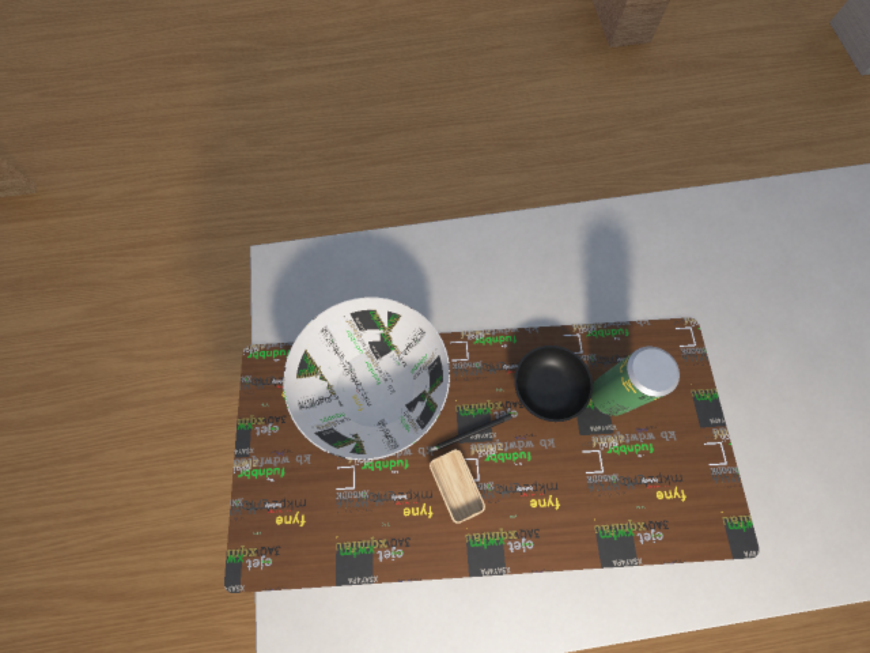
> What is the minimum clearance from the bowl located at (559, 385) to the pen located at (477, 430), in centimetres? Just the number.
2.2
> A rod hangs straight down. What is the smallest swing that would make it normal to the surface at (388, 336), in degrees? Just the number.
51
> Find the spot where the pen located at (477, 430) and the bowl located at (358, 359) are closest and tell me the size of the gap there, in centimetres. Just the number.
4.2
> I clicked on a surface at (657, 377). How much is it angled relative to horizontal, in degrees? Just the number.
0
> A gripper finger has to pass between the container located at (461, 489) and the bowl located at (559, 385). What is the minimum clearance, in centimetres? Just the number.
9.5
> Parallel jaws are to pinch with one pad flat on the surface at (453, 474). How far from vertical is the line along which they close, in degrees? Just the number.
0
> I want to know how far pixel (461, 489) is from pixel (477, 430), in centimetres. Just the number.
7.3
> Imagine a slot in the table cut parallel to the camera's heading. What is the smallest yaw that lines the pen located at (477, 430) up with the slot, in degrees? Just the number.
69
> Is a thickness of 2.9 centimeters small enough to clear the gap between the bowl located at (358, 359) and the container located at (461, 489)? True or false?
True.
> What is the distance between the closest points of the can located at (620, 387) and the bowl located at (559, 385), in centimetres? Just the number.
0.5
